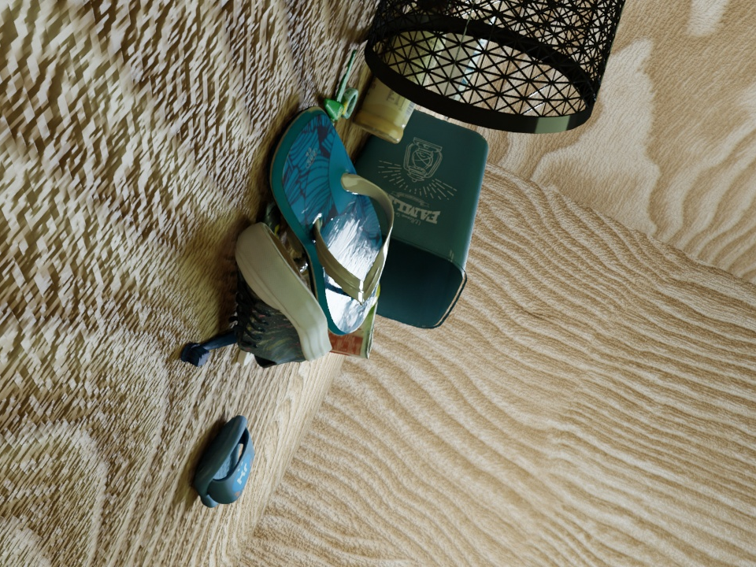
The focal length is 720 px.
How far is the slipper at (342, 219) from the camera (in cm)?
66.2
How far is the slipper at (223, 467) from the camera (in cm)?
93.2
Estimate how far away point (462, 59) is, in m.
1.09
